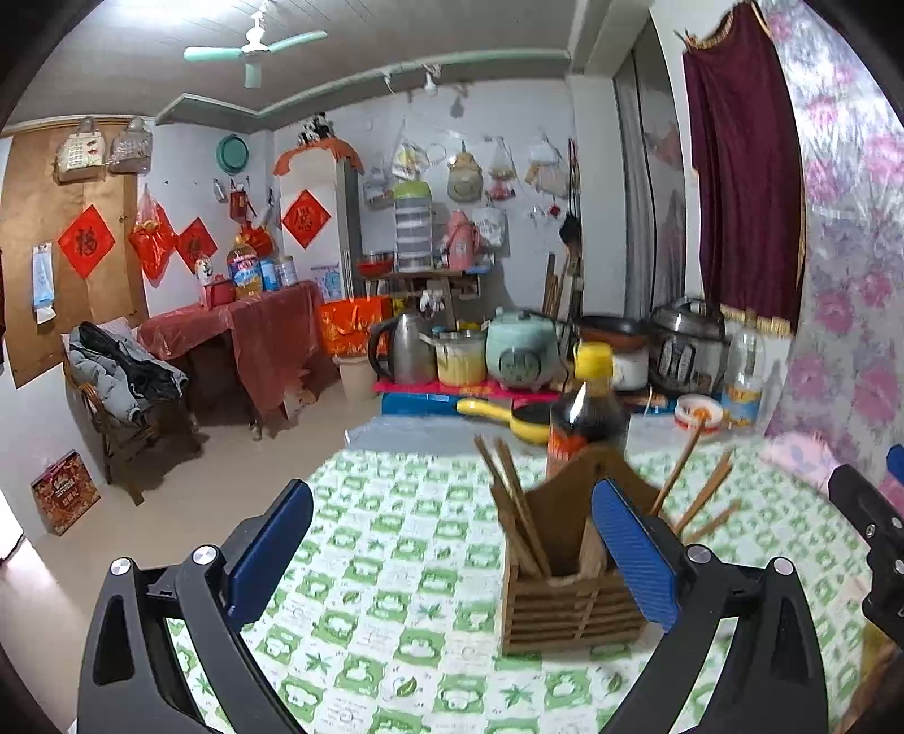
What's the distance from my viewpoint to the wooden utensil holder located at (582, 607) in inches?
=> 9.0 inches
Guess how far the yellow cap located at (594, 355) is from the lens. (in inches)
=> 10.8 inches
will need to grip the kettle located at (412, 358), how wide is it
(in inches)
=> 7.8 inches
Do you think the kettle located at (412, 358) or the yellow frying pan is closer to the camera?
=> the yellow frying pan
